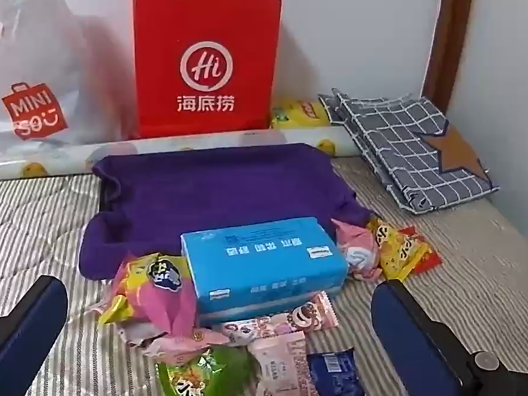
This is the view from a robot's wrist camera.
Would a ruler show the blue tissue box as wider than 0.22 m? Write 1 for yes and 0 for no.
0
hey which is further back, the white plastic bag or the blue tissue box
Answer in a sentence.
The white plastic bag is further away.
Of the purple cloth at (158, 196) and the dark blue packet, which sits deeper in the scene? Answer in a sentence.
The purple cloth, it's more distant.
